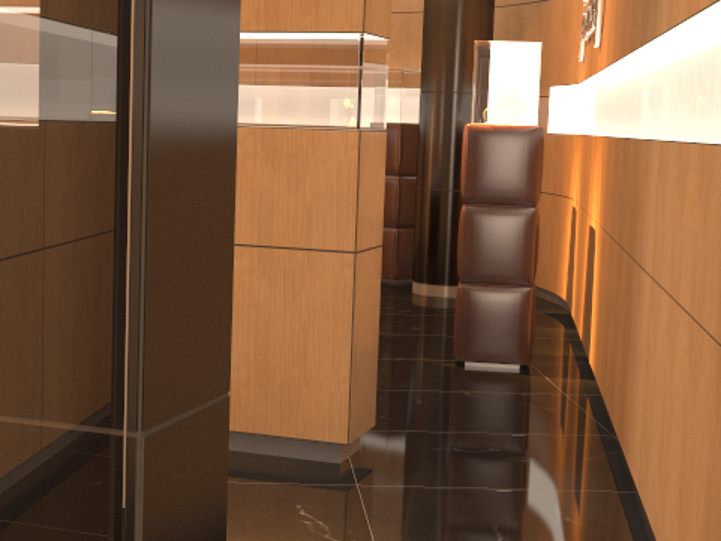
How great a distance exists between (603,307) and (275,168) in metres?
2.35

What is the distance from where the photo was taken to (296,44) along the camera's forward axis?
222 inches

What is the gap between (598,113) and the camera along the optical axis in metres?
8.37

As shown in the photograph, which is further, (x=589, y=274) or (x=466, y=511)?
(x=589, y=274)

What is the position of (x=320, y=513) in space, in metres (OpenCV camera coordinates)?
(-0.16, 0.92, 5.05)

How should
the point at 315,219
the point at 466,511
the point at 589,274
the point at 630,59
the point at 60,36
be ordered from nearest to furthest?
the point at 60,36
the point at 466,511
the point at 315,219
the point at 630,59
the point at 589,274

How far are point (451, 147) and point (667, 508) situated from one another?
742 cm

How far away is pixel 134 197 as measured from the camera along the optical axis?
2.21 meters

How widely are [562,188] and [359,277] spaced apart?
580 centimetres

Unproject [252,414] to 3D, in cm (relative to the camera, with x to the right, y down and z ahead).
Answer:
(-48, 63, 584)

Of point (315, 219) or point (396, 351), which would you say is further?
point (396, 351)

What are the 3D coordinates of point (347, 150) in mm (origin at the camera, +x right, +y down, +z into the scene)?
(-59, -505, 5602)

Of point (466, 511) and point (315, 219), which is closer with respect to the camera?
point (466, 511)

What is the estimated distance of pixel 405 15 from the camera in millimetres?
13322

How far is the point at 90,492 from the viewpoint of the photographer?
2065 mm

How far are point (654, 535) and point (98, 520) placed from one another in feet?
10.8

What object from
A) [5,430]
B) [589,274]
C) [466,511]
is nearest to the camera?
[5,430]

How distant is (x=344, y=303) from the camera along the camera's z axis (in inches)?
223

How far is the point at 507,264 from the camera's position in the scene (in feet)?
26.8

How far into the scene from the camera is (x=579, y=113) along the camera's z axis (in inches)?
413

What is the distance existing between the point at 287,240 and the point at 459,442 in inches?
53.1

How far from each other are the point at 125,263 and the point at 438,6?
9.58 m

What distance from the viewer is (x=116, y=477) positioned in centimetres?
221
